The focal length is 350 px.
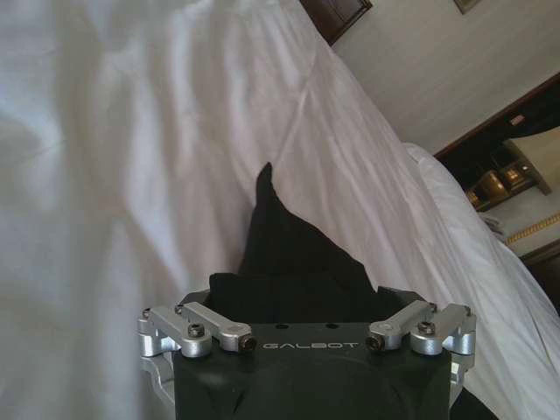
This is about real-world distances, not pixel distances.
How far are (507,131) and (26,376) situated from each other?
3858 millimetres

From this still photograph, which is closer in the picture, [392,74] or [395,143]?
[395,143]

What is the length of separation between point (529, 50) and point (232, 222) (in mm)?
3748

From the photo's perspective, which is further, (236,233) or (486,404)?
(486,404)

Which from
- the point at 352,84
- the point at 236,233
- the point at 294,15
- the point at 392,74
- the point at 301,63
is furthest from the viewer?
the point at 392,74

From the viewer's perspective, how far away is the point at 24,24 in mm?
209

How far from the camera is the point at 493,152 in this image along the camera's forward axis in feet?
10.691

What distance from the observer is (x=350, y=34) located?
306.2 cm

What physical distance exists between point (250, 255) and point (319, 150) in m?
0.291

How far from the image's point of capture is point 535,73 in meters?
3.054

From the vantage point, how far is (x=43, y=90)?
19.5 centimetres

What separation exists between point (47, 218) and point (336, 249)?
277mm

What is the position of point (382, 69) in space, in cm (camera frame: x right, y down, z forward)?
(94.0, -134.9, 319.3)

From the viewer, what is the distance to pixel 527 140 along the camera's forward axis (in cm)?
217.7

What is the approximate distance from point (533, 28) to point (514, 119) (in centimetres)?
74.0

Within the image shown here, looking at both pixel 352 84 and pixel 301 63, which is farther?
pixel 352 84

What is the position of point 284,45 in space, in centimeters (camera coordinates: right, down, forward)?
(0.7, -35.7, 72.4)

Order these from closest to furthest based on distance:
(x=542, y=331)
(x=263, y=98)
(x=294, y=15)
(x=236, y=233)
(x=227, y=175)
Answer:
(x=236, y=233), (x=227, y=175), (x=263, y=98), (x=542, y=331), (x=294, y=15)

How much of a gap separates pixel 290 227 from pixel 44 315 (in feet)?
0.730

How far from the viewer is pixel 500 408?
0.519 metres

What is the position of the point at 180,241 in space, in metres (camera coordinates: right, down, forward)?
(-0.065, 0.017, 0.223)

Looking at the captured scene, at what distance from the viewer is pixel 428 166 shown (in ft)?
4.748

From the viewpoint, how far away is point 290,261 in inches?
12.34
